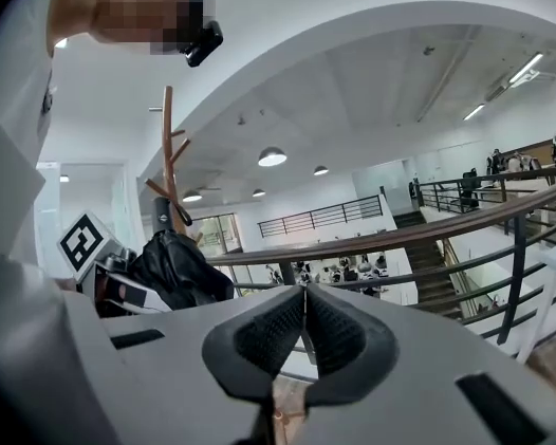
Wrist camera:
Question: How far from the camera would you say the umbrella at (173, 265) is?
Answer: The distance between the lens and the umbrella at (173, 265) is 0.6 feet.

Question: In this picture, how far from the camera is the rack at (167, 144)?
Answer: The z-distance from the camera to the rack at (167, 144) is 1.4 feet.

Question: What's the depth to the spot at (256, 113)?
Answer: The image puts the spot at (256, 113) at a depth of 9.6 feet.

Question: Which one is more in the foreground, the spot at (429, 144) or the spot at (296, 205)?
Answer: Out of the spot at (429, 144) and the spot at (296, 205), closest to the camera is the spot at (429, 144).

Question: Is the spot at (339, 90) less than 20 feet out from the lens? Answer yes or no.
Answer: yes

